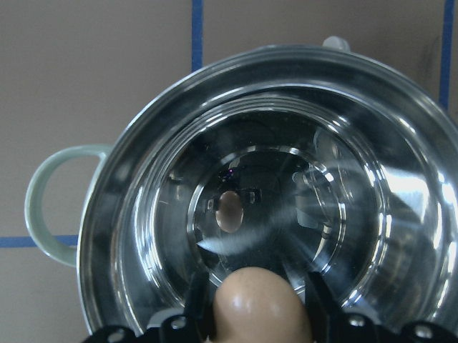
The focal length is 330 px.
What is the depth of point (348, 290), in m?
0.272
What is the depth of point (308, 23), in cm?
30.9
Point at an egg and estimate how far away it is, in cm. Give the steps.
Location: (258, 309)
Edges: (213, 305), (303, 305)
Apparent size = 303 - 213 = 90 px
Physical size ≈ 3.7 cm
Distance from the camera = focal length · physical size / apparent size = 330 · 3.7 / 90 = 13.6 cm
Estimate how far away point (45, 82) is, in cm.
29.6
